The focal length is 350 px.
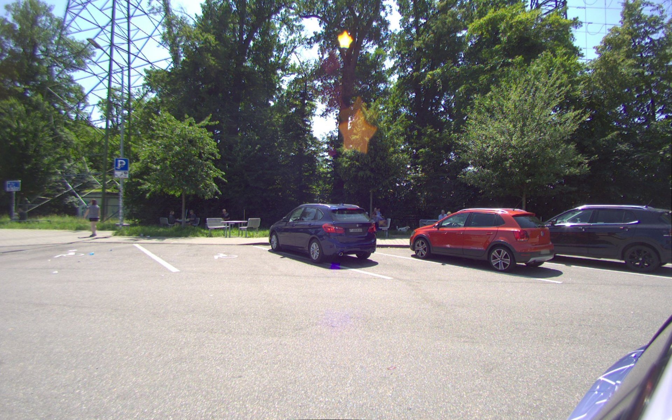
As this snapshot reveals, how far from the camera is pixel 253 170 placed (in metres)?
30.7

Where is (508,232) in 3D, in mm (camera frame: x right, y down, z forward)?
(4180, 609, 8218)

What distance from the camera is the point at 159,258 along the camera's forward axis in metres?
9.71

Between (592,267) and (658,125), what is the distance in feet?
54.9

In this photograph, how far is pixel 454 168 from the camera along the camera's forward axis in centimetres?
2417

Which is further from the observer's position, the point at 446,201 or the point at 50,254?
the point at 446,201

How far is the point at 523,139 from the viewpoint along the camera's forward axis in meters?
15.6

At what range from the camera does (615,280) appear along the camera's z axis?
721 centimetres

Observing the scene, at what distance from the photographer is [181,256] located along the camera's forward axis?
10196 millimetres

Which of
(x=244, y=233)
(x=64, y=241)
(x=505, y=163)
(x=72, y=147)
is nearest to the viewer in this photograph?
(x=64, y=241)

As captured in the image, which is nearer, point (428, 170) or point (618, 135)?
point (618, 135)

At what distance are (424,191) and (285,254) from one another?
16240 mm

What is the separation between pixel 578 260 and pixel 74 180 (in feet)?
154

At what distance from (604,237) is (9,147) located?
36063 millimetres

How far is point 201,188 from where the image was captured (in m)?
18.5

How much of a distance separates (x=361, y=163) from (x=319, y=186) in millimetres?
13939

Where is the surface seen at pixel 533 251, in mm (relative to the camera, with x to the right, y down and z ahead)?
(4607, 993, 7918)

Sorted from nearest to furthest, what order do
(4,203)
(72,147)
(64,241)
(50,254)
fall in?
1. (50,254)
2. (64,241)
3. (4,203)
4. (72,147)

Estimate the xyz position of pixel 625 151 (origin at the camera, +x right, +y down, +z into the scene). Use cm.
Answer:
(1653, -293, 1952)

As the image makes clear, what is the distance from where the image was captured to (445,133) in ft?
80.9

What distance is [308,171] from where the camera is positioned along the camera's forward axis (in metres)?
27.8

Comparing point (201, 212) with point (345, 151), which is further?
point (201, 212)

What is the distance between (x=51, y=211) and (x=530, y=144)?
55617mm
